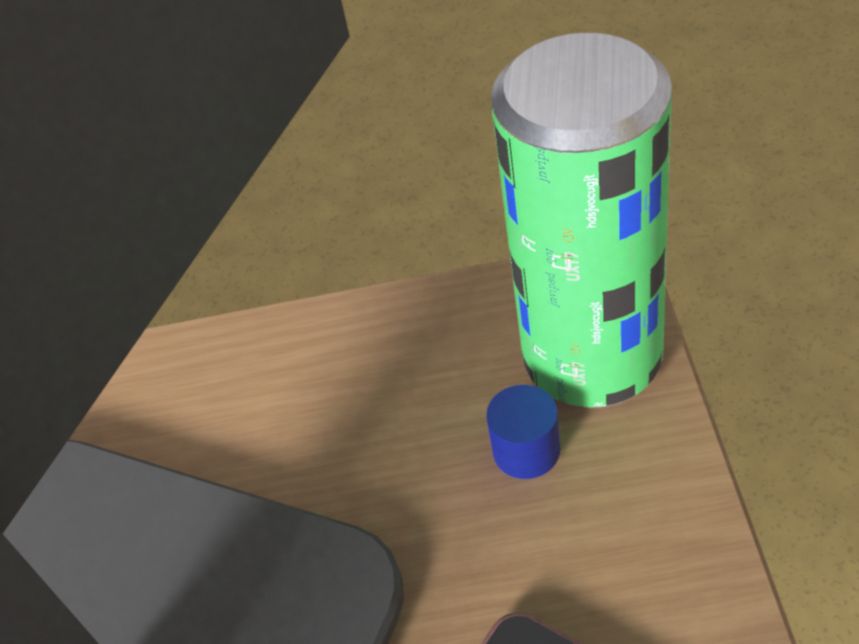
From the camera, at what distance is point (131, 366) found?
1.509 feet

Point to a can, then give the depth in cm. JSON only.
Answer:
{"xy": [586, 212], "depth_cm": 33.3}

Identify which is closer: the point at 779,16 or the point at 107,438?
the point at 107,438

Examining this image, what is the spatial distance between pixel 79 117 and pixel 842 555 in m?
1.235

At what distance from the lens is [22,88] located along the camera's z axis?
27.2cm

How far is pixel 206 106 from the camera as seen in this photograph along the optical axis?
1.134 feet

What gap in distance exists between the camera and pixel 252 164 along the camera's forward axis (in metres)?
0.378

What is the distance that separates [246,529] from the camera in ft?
1.280

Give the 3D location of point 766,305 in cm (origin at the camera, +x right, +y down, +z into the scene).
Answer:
(47.9, -2.4, 158.4)

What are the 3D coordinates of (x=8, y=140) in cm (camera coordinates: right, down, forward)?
(-10.3, -4.4, 27.1)

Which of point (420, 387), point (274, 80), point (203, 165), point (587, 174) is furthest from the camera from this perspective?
point (420, 387)

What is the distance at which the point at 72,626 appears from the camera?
29.4 centimetres

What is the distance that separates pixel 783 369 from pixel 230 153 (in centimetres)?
127.4

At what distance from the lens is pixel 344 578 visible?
373 millimetres

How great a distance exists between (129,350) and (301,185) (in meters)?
1.573

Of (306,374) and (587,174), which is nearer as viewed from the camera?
(587,174)

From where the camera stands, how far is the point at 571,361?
0.391 m
